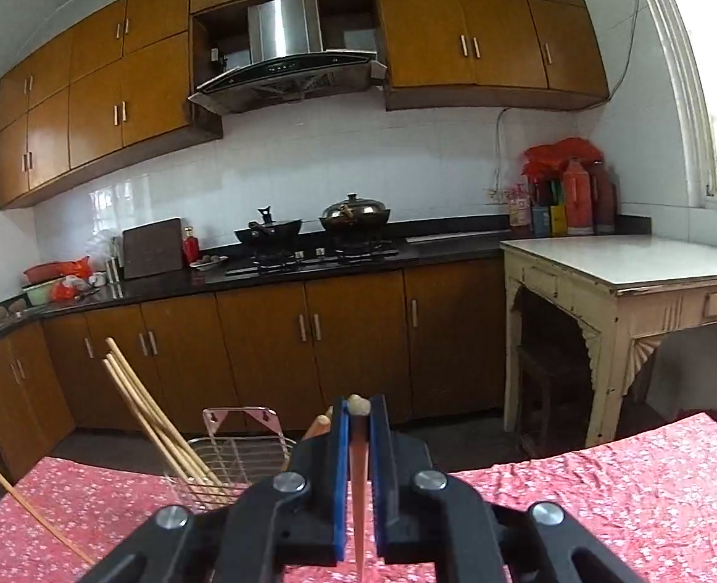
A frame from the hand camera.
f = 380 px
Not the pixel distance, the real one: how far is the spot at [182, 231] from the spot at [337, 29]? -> About 140 centimeters.
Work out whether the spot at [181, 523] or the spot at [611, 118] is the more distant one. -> The spot at [611, 118].
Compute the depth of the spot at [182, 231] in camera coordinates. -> About 193 centimeters.
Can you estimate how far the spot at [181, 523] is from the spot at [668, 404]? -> About 188 centimeters.
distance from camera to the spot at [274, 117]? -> About 182 centimeters.
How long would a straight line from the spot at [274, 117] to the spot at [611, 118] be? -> About 173 centimeters.
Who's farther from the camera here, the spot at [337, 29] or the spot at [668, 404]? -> The spot at [337, 29].
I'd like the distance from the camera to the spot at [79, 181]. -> About 180 centimeters.
